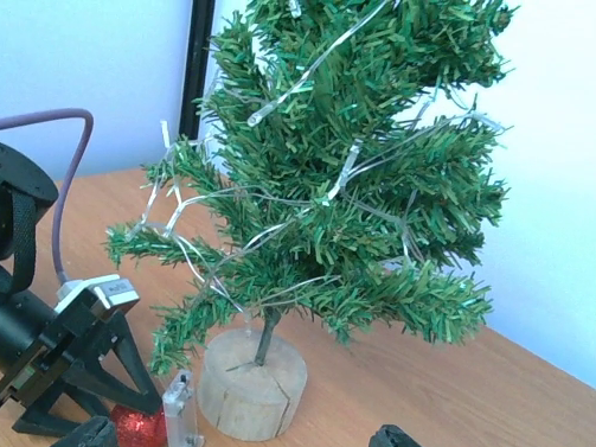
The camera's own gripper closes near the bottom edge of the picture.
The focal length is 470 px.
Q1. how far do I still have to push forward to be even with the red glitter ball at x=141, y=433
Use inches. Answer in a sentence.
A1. The forward distance from the fingertips along the gripper's pointing direction to the red glitter ball at x=141, y=433 is 7.2 inches.

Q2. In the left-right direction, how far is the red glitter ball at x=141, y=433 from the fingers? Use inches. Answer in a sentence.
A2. The lateral move that lines the hand up with the red glitter ball at x=141, y=433 is 3.1 inches to the left.

